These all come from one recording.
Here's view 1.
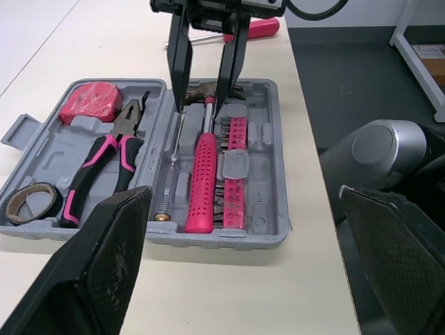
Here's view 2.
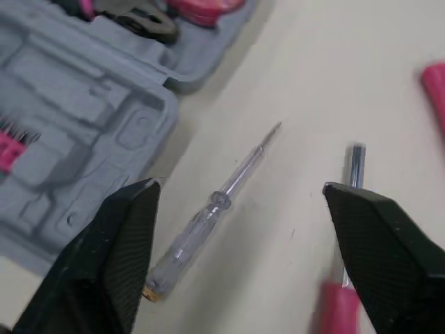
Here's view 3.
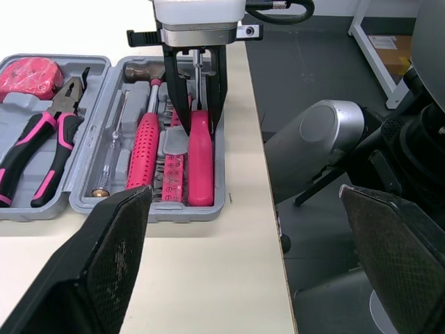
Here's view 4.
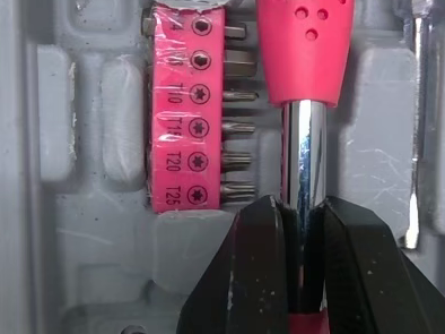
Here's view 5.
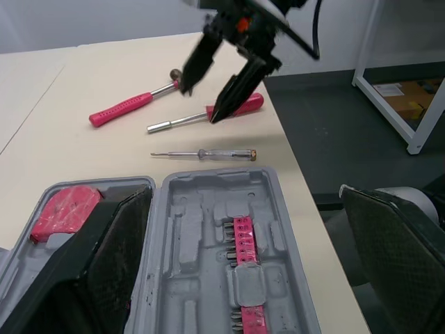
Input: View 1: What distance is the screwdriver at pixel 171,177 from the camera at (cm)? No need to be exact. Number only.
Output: 25
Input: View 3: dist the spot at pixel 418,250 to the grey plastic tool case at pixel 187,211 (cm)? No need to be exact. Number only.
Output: 17
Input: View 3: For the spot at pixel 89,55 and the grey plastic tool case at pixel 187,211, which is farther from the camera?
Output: spot at pixel 89,55
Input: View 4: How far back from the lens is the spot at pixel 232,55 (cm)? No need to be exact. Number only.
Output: 11
